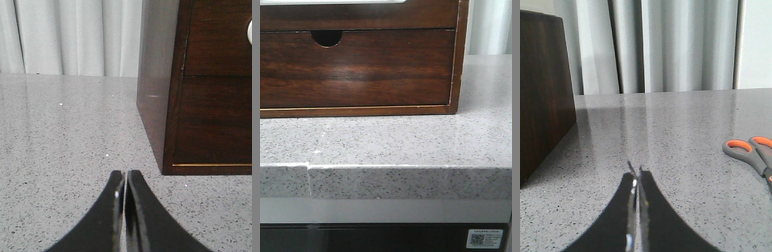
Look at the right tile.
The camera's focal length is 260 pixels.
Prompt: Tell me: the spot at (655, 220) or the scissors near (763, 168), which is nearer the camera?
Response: It looks like the spot at (655, 220) is nearer.

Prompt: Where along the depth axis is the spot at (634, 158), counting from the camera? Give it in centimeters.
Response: The camera is 37.4 cm from the spot at (634, 158).

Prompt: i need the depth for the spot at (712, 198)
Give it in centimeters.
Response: Roughly 28.2 cm from the viewpoint.

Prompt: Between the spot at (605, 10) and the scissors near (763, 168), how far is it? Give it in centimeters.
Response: It's about 56.4 cm.

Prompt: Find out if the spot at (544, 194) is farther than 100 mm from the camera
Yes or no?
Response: yes

